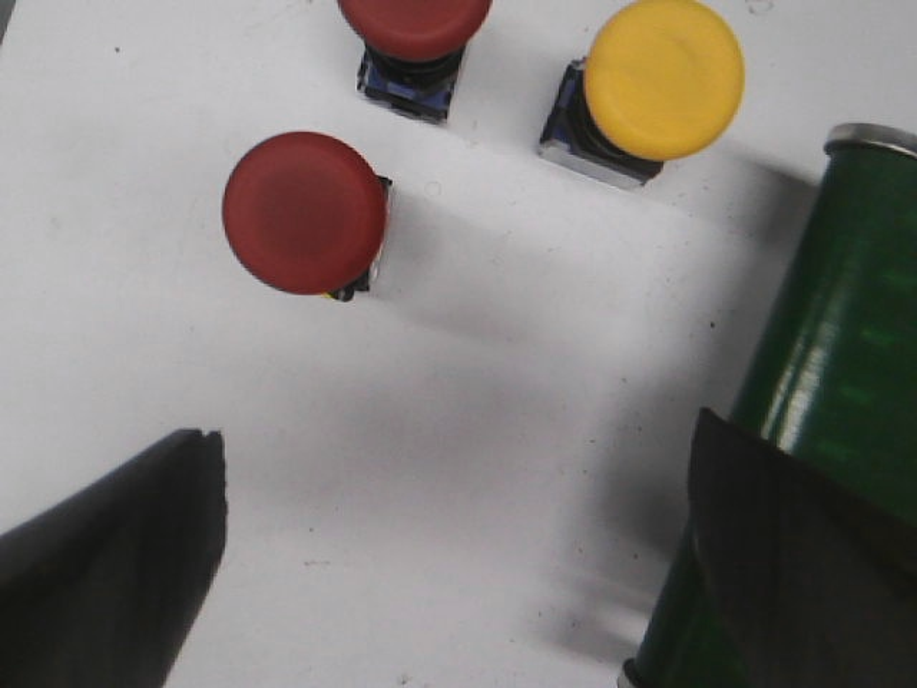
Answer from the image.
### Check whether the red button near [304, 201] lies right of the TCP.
no

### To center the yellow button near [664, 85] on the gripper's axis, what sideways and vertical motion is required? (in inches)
Shift 2.0 in to the right and 2.5 in up.

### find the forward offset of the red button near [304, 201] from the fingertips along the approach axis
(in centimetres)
Approx. 7.0 cm.

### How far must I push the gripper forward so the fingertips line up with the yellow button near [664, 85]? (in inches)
Around 3.1 in to go.

